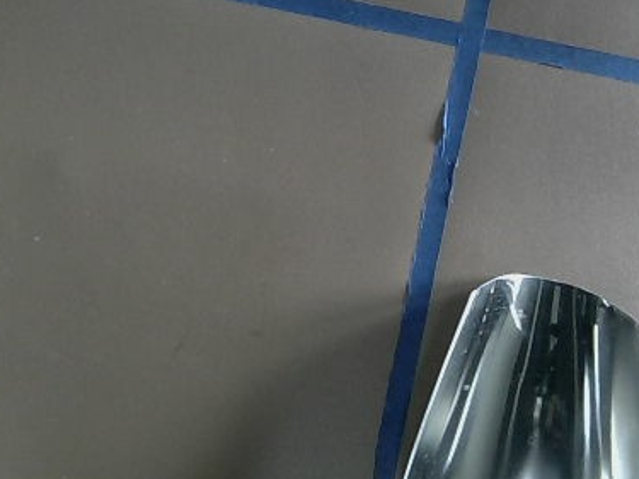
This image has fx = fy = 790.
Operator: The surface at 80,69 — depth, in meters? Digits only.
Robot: 0.331
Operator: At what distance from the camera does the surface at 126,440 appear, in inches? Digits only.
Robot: 12.7
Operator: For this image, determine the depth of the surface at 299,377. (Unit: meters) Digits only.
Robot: 0.322
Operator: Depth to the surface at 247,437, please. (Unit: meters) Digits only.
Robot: 0.322
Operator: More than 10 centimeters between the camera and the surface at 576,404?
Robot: yes
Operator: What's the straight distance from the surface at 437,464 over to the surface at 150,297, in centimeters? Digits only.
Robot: 13.3
